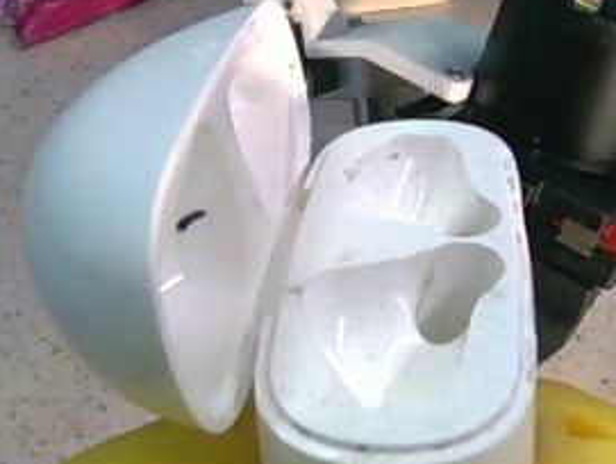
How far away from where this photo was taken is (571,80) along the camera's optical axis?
0.212 m

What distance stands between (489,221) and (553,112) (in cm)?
14.9

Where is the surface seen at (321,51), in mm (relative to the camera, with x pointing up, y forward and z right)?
(53, 256, 4)

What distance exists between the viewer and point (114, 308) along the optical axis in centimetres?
6.0

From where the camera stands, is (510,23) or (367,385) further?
(510,23)

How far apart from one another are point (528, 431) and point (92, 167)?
0.035 metres

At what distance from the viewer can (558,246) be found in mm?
214

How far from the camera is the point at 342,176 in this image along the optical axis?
0.274 ft

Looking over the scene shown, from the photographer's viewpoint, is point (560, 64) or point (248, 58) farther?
point (560, 64)

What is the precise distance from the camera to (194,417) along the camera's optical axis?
0.064 meters

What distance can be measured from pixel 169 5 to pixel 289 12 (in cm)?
28.1

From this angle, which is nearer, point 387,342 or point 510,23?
point 387,342

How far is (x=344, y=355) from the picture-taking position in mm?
66

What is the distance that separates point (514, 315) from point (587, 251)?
15.0cm

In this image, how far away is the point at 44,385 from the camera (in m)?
0.300

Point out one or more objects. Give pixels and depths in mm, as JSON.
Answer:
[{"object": "white charging case", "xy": [398, 344], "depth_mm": 69}]

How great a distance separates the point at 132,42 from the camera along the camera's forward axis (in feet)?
1.573

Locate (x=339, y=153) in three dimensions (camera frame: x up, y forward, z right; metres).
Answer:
(0.008, 0.086, 0.003)
